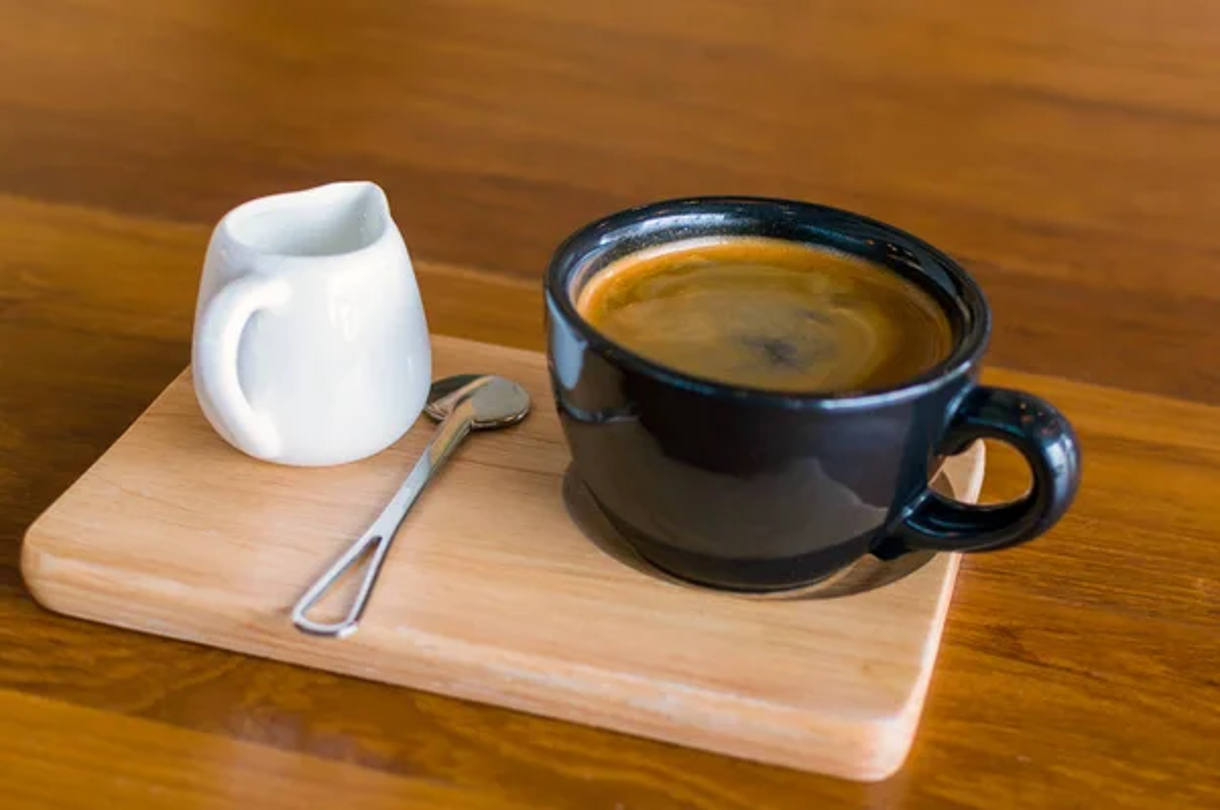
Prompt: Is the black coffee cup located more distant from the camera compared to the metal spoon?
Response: no

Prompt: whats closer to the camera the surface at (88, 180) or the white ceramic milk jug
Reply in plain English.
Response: The white ceramic milk jug is the nearer one.

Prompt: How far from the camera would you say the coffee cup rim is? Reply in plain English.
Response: 20 inches from the camera.

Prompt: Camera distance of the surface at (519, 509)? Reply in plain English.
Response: I'd say 20 inches.

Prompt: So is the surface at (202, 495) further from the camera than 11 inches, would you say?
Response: yes

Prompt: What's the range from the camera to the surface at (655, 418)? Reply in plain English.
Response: 18 inches, roughly.

